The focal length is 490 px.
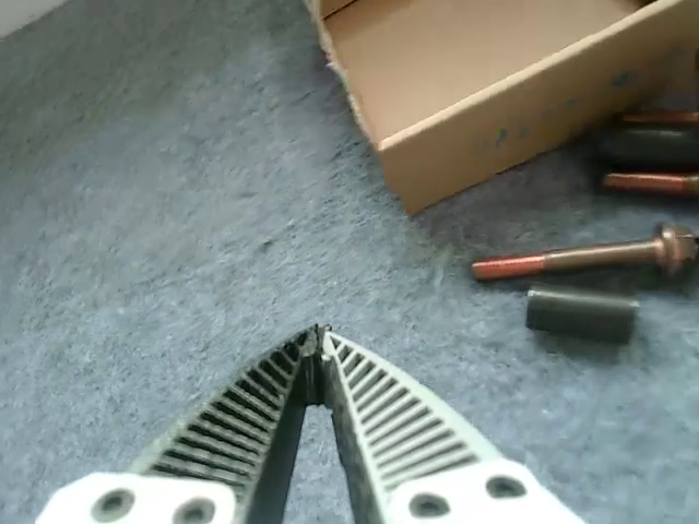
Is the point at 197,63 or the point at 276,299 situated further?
the point at 197,63

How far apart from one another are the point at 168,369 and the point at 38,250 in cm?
14.0

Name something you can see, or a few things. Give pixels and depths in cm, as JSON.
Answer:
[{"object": "lone bolt", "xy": [579, 259], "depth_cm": 18.1}]

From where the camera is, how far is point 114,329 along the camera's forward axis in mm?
261

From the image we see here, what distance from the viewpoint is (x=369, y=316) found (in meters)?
0.211

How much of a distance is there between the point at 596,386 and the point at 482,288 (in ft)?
0.174

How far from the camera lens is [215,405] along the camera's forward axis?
9.8cm

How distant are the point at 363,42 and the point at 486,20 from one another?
6.6 centimetres

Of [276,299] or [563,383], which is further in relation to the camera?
[276,299]

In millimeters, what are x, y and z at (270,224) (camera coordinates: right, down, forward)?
(-40, -19, 250)

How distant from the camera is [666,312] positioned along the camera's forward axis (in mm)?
172

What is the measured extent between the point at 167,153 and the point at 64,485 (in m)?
0.186

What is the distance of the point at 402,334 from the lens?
0.667 ft

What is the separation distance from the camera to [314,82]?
27.8 cm

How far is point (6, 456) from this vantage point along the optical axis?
0.256 m

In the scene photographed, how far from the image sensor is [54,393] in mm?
260

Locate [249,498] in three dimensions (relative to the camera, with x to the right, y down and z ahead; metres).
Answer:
(-0.016, 0.037, 0.077)

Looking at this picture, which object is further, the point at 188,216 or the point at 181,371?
the point at 188,216
